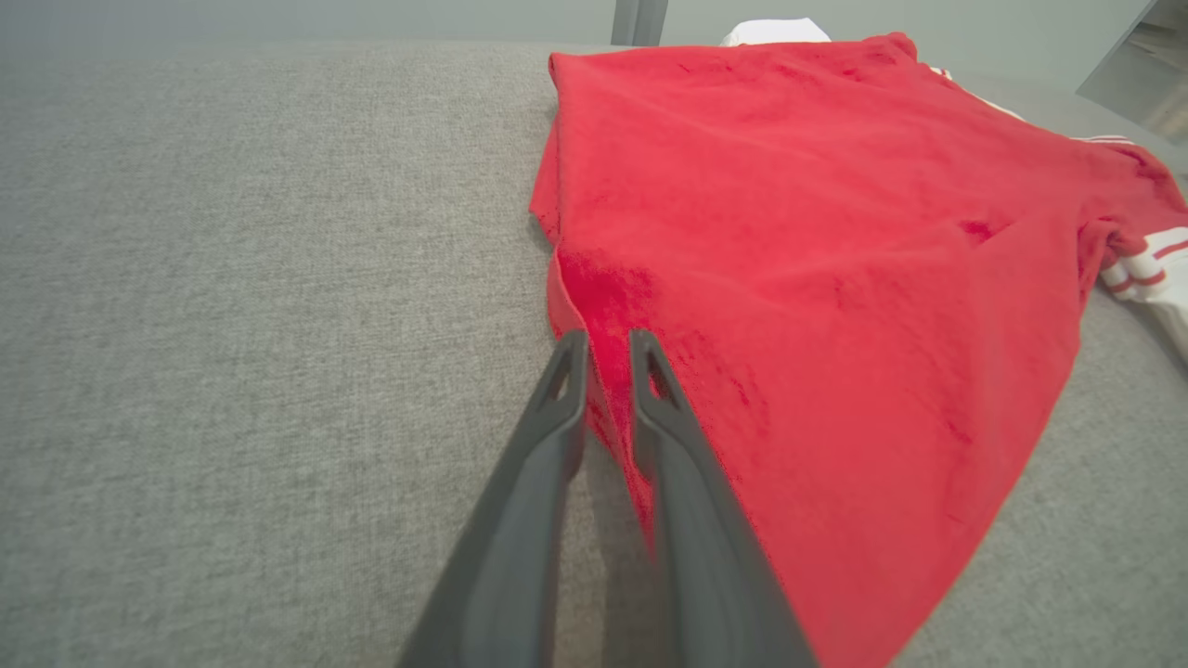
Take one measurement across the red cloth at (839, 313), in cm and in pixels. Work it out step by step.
Physical size ≈ 19.4 cm
Edge pixels: (553, 129), (1036, 441)
Size in the image = √((1036 - 553)² + (441 - 129)²) = 575 px
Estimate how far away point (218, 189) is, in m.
0.159
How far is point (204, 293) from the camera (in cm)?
13.1
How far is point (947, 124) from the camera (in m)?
0.256
